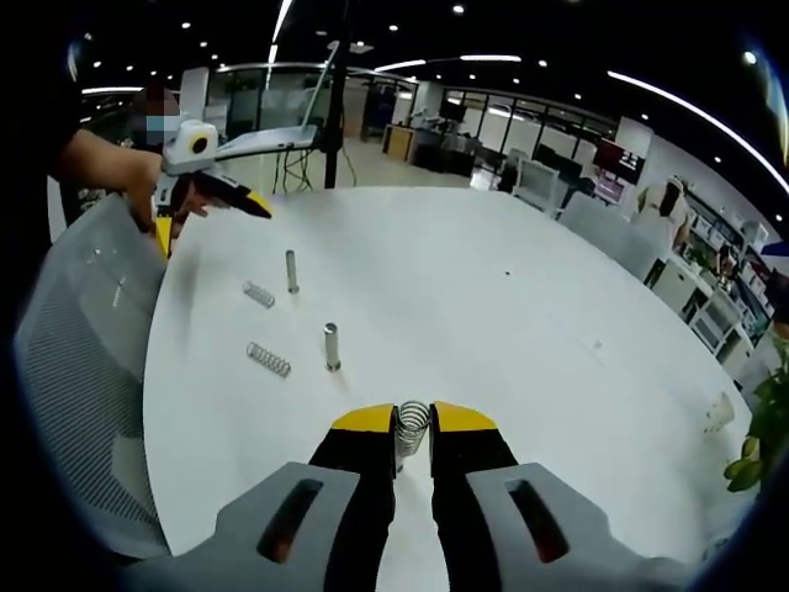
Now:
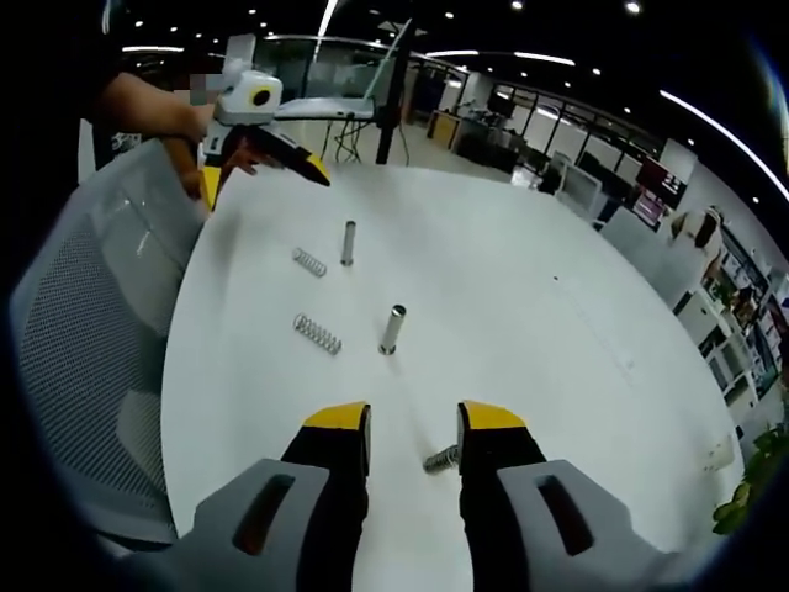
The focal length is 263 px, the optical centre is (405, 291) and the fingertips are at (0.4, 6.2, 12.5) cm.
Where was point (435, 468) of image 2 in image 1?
[398, 470]
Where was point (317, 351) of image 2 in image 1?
[269, 375]
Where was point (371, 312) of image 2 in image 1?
[317, 334]
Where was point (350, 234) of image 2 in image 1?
[292, 263]
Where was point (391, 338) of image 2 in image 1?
[333, 355]
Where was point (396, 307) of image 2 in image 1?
[327, 325]
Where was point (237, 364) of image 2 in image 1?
[203, 395]
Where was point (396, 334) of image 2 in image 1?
[336, 351]
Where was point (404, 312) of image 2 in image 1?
[336, 329]
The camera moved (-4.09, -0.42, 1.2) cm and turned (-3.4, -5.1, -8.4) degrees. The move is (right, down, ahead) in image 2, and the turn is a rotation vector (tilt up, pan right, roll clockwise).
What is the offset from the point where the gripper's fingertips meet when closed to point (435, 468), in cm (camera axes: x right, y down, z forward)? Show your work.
Match in image 1: (398, 470)
Lens distortion: too large to triangulate
Estimated depth ≈ 16.7 cm
Right of the camera ≈ 2.3 cm
Down from the camera ≈ 13.6 cm
Offset = (right, down, depth) - fingertips = (2.3, 13.6, 16.7) - (0.4, 6.2, 12.5) = (1.9, 7.4, 4.2) cm
Between the fingers? no
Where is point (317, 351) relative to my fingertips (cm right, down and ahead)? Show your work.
Match in image 1: (269, 375)
Lens distortion: too large to triangulate
Estimated depth ≈ 22.6 cm
Right of the camera ≈ -8.0 cm
Down from the camera ≈ 5.5 cm
Offset = (right, down, depth) - fingertips = (-8.0, 5.5, 22.6) - (0.4, 6.2, 12.5) = (-8.4, -0.7, 10.1) cm
Between the fingers? no
